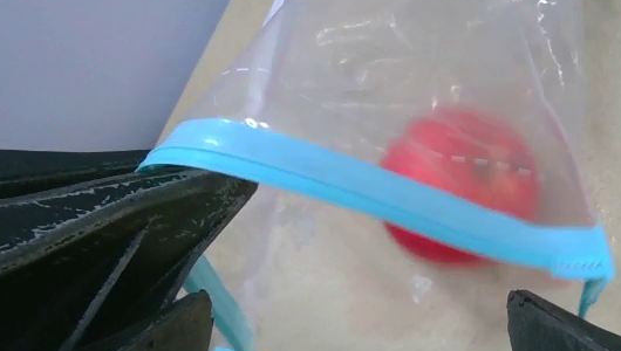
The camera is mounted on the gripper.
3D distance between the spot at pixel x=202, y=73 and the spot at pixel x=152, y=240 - 415mm
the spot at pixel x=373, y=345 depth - 318mm
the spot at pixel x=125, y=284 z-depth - 124mm
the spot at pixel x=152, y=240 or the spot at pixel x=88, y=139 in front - the spot at pixel x=152, y=240
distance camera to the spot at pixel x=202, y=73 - 518mm
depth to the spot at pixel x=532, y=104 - 278mm
